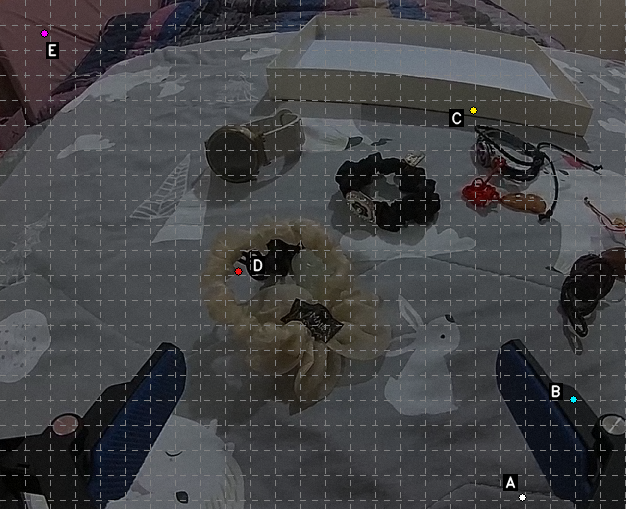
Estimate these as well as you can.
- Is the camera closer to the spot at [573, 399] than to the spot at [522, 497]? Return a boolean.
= true
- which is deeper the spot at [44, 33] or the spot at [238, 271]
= spot at [44, 33]
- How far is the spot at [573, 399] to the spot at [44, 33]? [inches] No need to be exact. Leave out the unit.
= 74
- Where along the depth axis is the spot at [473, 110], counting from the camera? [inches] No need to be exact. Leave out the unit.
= 12
